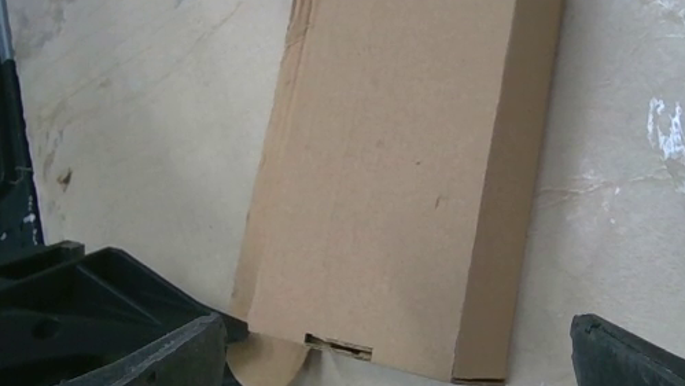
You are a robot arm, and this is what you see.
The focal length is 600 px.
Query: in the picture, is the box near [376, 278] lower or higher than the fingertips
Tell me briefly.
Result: In the picture, the box near [376, 278] appears higher than the fingertips.
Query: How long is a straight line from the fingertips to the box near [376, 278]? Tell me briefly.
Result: That's about 0.065 m.
